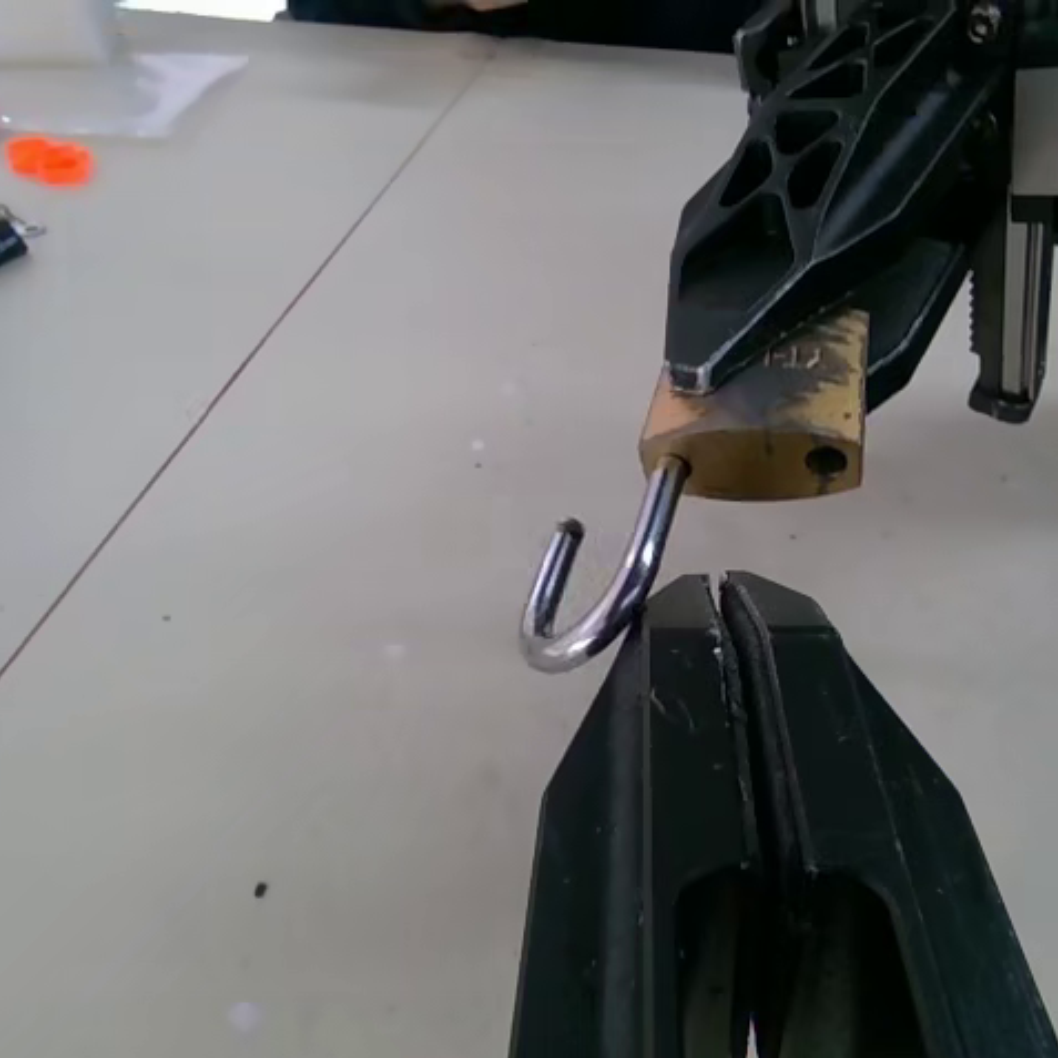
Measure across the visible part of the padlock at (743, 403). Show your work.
Actual size ≈ 2.4 cm
Edges: (650, 403), (863, 403)
Apparent size = 863 − 650 = 213 px
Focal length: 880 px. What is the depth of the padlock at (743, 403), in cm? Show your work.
Distance = focal length × actual size ÷ apparent size = 880 × 2.4 ÷ 213 = 9.9 cm
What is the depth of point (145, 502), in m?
0.27
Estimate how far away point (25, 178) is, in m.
0.43
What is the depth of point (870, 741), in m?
0.07
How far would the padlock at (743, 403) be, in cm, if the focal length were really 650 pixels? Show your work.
Distance = focal length × actual size ÷ apparent size = 650 × 2.4 ÷ 213 = 7.3 cm
